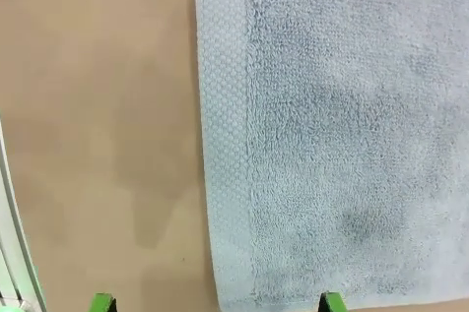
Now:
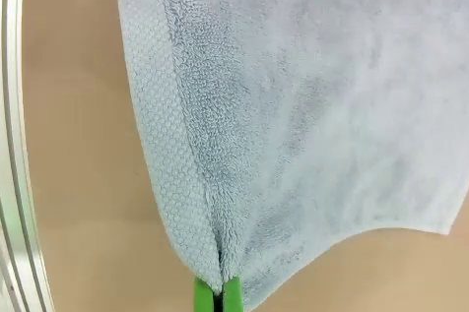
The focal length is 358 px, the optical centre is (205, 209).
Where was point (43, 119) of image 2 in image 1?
[34, 179]
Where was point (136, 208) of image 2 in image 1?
[185, 304]
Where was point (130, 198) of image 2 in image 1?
[175, 291]
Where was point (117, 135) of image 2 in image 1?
[145, 199]
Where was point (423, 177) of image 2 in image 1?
out of view
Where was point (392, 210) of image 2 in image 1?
out of view
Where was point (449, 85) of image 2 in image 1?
out of view
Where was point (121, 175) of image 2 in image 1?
[158, 259]
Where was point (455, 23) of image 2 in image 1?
out of view
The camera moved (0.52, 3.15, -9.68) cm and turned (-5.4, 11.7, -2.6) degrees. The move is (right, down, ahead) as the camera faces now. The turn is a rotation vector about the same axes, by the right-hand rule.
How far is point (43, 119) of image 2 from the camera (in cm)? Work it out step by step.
Same point in image 1: (34, 179)
Lens distortion: too large to triangulate
Estimated depth: about 23.1 cm
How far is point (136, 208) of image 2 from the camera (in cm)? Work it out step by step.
Same point in image 1: (185, 304)
Lens distortion: small
Corrected for the turn = (185, 304) rotated by (5.4, -11.7, 2.6) degrees = (107, 268)
Parallax in y = 268 - 208 = 60 px
Pixels from centre = 268 - 209 = 59 px
Depth = (focal length * move down - pixels from centre * move ahead) / parallax = (358 * 3.15 - 59 * (-9.68)) / 60 = (1127.7 - (-571.12)) / 60 = 1698.82 / 60 = 28.3 cm
